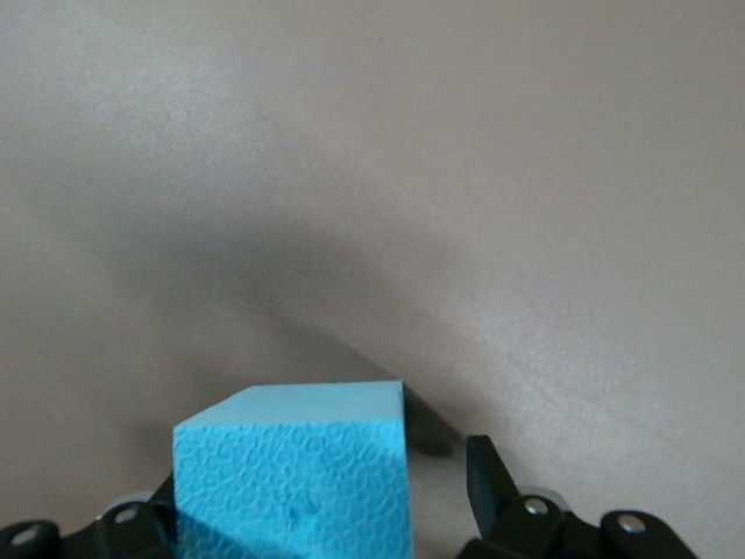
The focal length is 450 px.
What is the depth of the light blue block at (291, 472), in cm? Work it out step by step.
True span ≈ 5.5 cm
Edges: (175, 477), (407, 469)
Span in the image = √((407 − 175)² + (477 − 469)²) = 232 px
Depth = focal length × true span ÷ span in the image = 450 × 5.5 ÷ 232 = 10.7 cm
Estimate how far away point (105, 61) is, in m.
0.181
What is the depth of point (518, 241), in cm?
16.8
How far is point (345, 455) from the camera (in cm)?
10.6
